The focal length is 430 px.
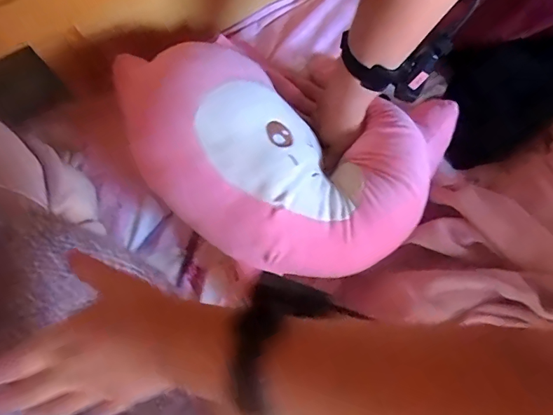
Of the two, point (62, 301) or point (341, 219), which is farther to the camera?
point (341, 219)

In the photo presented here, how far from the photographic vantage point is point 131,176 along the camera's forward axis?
2.080 ft

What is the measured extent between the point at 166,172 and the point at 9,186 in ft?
0.536

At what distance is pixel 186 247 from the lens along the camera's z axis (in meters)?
0.625

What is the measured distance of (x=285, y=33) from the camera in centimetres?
69.6

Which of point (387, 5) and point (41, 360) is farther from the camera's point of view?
point (387, 5)

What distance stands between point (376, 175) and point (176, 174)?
0.785 feet

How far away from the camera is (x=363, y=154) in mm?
562

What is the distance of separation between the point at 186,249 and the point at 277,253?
180 mm

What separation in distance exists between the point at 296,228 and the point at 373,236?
101mm

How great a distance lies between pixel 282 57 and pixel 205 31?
0.125m

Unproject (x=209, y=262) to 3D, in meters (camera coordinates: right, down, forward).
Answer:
(-0.093, 0.076, 0.599)

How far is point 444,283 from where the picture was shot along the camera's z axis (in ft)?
1.733

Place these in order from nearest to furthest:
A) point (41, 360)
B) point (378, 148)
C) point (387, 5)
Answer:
point (41, 360)
point (387, 5)
point (378, 148)

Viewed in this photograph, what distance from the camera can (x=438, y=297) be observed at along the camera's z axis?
20.56 inches

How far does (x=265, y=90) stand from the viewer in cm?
54.0

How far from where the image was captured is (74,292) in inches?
18.18

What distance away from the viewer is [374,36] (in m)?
0.458

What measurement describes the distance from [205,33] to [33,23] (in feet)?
0.795

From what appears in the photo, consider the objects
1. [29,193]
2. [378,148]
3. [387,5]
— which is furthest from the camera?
[378,148]

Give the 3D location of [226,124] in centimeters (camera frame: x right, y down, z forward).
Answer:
(-5.8, -9.6, 50.1)

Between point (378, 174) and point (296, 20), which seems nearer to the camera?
point (378, 174)

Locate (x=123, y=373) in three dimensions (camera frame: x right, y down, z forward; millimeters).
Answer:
(-118, 128, 336)
